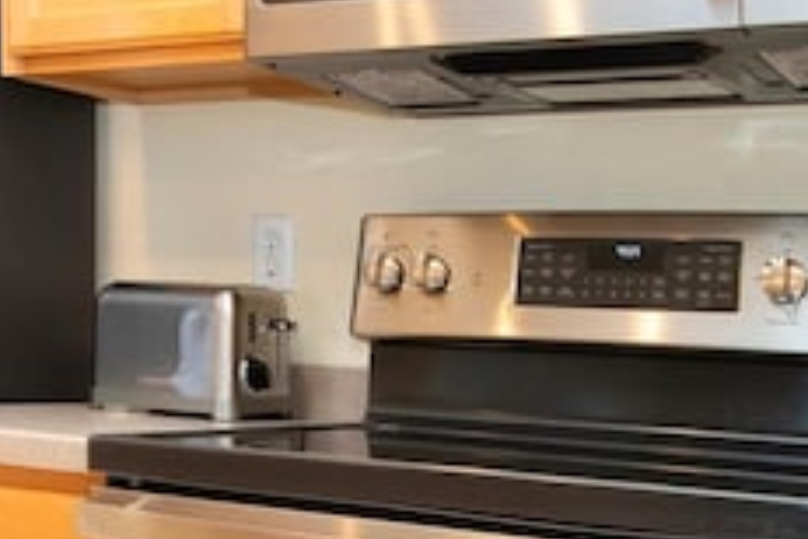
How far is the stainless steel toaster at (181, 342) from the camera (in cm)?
212.9
